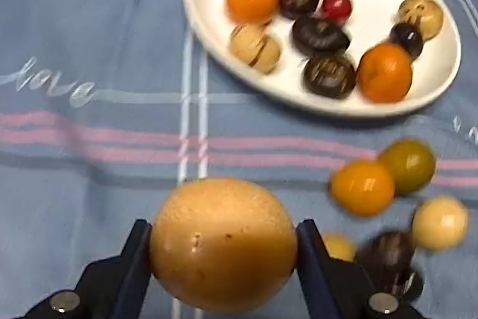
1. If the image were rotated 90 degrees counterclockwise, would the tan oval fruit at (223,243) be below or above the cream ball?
below
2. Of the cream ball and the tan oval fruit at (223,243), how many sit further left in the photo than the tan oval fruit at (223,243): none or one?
none
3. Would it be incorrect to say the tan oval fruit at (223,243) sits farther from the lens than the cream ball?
yes
